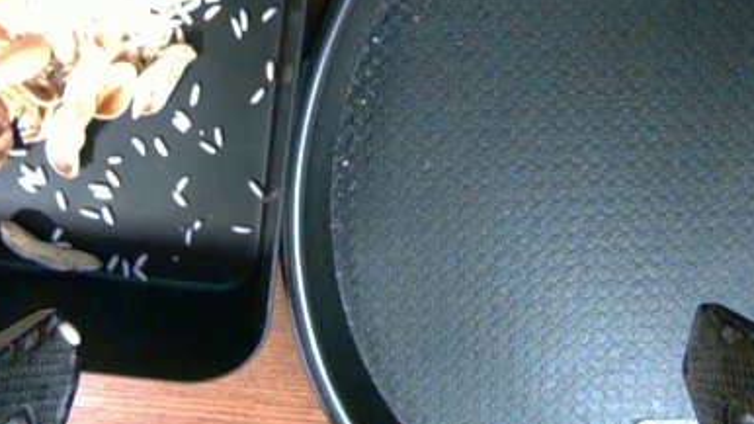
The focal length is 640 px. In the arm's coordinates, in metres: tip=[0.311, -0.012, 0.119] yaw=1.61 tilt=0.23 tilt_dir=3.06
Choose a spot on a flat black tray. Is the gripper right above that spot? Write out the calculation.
Flat black tray: at (272, 59)
Going straight down, the gripper lands at: (374, 133)
Error right in the image ≈ -0.034 m
Error up in the image ≈ 0.025 m
Image right, in the arm's axes = (cos(yaw), sin(yaw)) = (cos(1.61), sin(1.61)) = (-0.039, 0.999)
Image up, in the arm's axes = (-sin(yaw), cos(yaw)) = (-0.999, -0.039)
Move = error right × image right + error up × image up = -0.034 × (-0.039, 0.999) + 0.025 × (-0.999, -0.039) = (-0.024, -0.035) m
New position = tip + move = (0.311, -0.012) + (-0.024, -0.035) = (0.287, -0.047) m
Length of the move = √((-0.024)² + (-0.035)²) = 0.042 m
Lined up (within 0.02 m)? 0.042 ≥ 0.02, so no
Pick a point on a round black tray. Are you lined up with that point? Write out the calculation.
Round black tray: at (639, 81)
Going straight down, the gripper lands at: (374, 133)
Error right in the image ≈ 0.091 m
Error up in the image ≈ 0.018 m
Image right, in the arm's axes = (cos(yaw), sin(yaw)) = (cos(1.61), sin(1.61)) = (-0.039, 0.999)
Image up, in the arm's axes = (-sin(yaw), cos(yaw)) = (-0.999, -0.039)
Move = error right × image right + error up × image up = 0.091 × (-0.039, 0.999) + 0.018 × (-0.999, -0.039) = (-0.022, 0.090) m
New position = tip + move = (0.311, -0.012) + (-0.022, 0.090) = (0.289, 0.078) m
Length of the move = √((-0.022)² + 0.090²) = 0.093 m
Lined up (within 0.02 m)? 0.093 ≥ 0.02, so no
